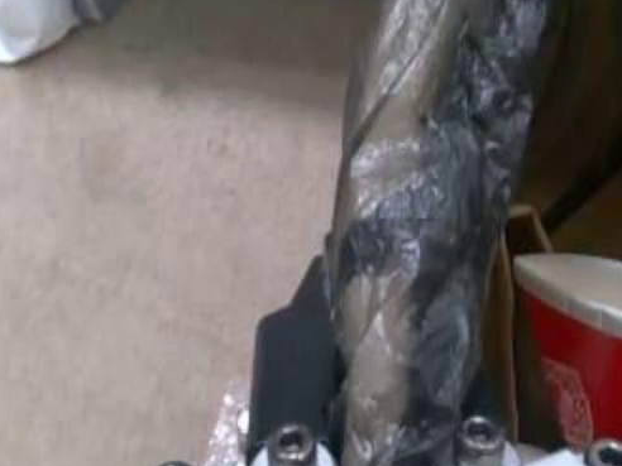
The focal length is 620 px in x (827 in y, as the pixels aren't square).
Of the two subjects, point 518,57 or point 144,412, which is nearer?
point 518,57

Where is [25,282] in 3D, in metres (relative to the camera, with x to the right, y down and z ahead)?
(-0.309, 0.040, 0.660)

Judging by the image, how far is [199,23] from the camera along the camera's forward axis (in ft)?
2.763

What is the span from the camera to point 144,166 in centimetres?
72.8

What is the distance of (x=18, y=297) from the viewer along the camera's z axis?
65.2 centimetres

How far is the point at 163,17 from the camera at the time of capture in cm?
85.5

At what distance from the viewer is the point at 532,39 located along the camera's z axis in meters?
0.120

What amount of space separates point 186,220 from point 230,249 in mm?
61

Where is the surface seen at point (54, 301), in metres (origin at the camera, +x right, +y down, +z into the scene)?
(-0.272, 0.054, 0.647)

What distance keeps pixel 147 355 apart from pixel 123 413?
5.0 centimetres

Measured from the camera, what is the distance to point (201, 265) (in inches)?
25.70

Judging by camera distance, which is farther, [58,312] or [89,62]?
[89,62]

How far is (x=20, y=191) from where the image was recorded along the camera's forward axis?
2.377ft

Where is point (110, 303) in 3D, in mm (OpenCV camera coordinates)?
(-210, 56, 640)

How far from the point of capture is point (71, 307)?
64.2 cm

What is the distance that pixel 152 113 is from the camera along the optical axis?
76.8 cm

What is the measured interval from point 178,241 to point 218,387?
14.5cm

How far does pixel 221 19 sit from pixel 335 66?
174 millimetres

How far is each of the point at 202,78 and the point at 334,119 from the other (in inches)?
7.03

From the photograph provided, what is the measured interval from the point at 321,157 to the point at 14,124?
1.301 feet

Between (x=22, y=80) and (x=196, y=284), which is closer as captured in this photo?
(x=196, y=284)

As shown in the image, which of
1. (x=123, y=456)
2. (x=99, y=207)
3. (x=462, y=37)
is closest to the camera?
(x=462, y=37)

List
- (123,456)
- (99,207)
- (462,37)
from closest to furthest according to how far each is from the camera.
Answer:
(462,37) → (123,456) → (99,207)
